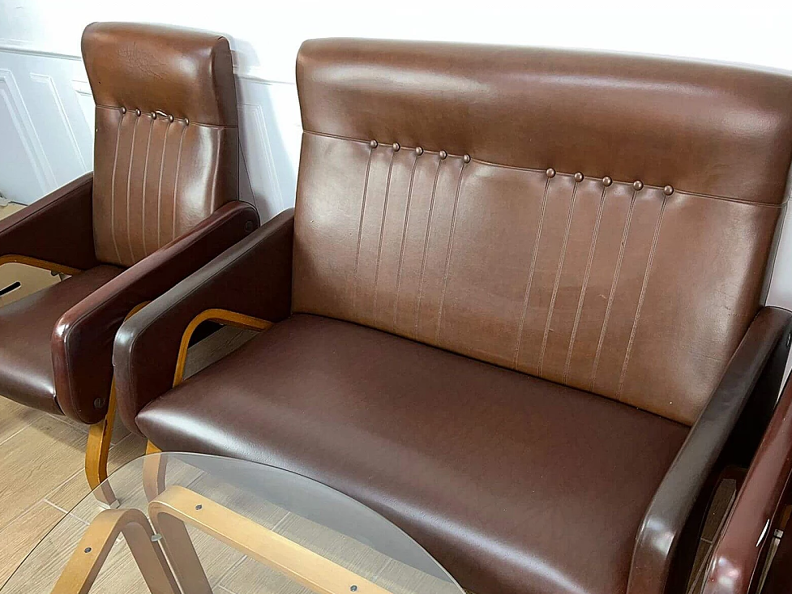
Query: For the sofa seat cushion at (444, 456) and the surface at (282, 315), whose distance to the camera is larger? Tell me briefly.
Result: Looks like the surface at (282, 315).
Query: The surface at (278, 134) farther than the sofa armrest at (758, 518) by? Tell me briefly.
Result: Approximately 1.01 m.
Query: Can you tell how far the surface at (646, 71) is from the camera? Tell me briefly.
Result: Estimated at 1.76 m.
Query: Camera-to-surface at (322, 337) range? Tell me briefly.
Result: Around 2.15 m.
